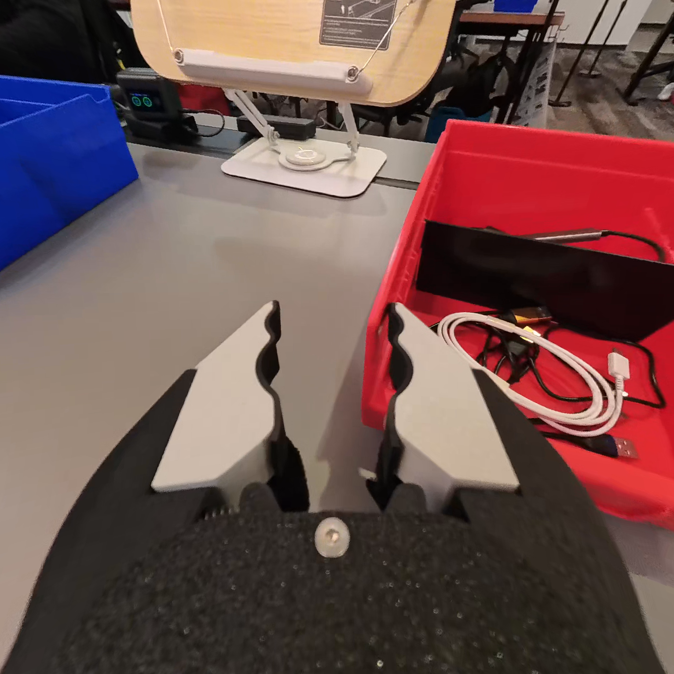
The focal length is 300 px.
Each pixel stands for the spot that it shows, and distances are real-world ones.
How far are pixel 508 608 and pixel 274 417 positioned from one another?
5.6 centimetres

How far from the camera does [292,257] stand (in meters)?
0.317

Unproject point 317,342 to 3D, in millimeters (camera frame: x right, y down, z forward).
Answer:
(-17, 5, 248)

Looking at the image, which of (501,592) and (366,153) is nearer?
(501,592)

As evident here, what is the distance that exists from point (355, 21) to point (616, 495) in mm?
415

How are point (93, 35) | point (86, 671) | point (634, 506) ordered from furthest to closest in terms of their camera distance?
point (93, 35) > point (634, 506) > point (86, 671)

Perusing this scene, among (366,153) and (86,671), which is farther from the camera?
(366,153)

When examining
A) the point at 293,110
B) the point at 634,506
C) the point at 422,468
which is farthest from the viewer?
the point at 293,110

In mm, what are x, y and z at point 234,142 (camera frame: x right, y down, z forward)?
(-179, -337, 509)

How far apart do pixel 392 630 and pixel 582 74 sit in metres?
5.467

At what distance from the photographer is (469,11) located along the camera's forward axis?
1.490 meters

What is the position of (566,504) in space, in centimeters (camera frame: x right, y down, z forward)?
(4.5, 3.3, 5.8)

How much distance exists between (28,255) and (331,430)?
37.7 cm

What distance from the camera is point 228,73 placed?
307mm

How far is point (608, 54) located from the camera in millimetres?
4113

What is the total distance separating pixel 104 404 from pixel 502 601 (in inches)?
10.07

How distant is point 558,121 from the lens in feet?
8.276

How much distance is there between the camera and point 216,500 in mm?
63

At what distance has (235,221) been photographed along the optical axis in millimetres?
360

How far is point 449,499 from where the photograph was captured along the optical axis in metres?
0.064

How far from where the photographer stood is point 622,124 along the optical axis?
2465 millimetres

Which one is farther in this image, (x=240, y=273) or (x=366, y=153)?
(x=366, y=153)
